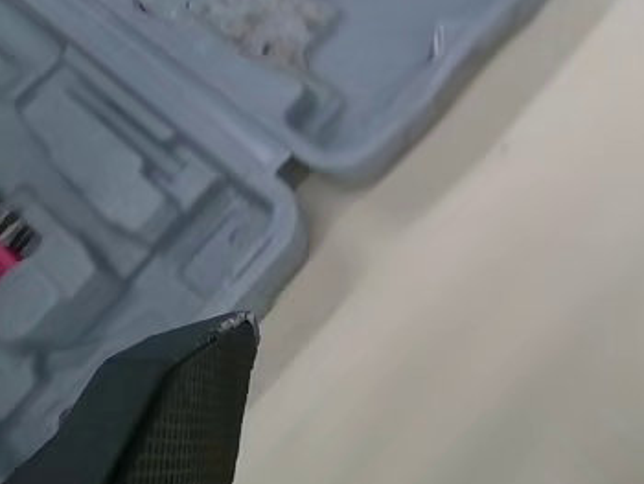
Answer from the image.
(1) I'd like the distance from the camera to the surface at 103,39. Report lengths in millimeters.
Solution: 249 millimetres
(2) The surface at 289,368: less than 490 millimetres from camera?
Solution: yes
(3) What's the depth of the surface at 595,8 in this frame? Report lengths in millimeters.
Solution: 221 millimetres
(4) what depth is the surface at 558,427 at
Report lengths in millimeters.
Solution: 183 millimetres
(5) How far from the camera would you say the surface at 269,199 is? Report lengths in millimeters.
Solution: 208 millimetres
(6) what is distance between the surface at 289,368 and the surface at 595,8
Report lengths in millimeters.
Solution: 147 millimetres
